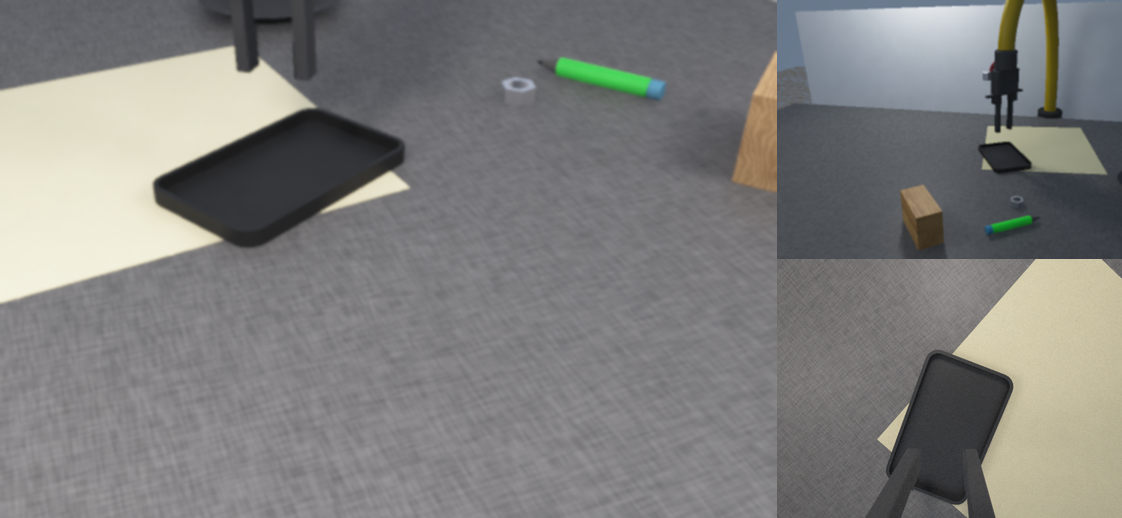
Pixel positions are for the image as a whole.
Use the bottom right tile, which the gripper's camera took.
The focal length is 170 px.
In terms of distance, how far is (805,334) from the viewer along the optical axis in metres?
0.209

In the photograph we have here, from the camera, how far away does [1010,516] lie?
0.719 ft

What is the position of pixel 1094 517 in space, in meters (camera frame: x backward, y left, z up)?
(-0.215, -0.181, -0.161)

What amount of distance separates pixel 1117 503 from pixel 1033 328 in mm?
239

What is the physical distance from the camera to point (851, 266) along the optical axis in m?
0.200

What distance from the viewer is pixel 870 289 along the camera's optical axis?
0.201 meters

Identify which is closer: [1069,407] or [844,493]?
[1069,407]

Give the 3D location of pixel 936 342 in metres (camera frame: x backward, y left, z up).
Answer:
(-0.204, 0.016, 0.054)

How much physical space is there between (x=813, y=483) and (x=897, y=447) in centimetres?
12.8

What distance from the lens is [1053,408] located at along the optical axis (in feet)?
0.671

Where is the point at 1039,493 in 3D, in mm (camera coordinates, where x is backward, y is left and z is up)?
(-215, -113, -131)

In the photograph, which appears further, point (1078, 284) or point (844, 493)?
point (844, 493)

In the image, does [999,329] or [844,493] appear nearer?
[999,329]

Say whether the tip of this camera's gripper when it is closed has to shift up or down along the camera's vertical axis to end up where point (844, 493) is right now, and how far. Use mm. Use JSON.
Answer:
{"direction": "down", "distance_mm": 85}

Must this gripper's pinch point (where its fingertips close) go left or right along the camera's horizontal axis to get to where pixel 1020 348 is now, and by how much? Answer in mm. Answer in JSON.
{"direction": "right", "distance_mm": 89}

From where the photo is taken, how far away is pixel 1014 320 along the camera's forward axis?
197mm

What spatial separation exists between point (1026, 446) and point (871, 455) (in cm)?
19.4

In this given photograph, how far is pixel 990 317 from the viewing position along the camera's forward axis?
0.649 feet

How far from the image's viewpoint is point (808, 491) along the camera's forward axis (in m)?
0.228

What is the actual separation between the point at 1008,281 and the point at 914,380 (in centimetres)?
15.7

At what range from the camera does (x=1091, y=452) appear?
20.7 cm

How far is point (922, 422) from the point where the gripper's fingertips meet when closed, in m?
0.085

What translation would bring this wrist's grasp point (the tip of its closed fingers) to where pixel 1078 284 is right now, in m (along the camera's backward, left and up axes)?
(-0.061, -0.148, 0.168)

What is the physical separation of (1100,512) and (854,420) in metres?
0.328

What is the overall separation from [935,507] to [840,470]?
0.437 feet
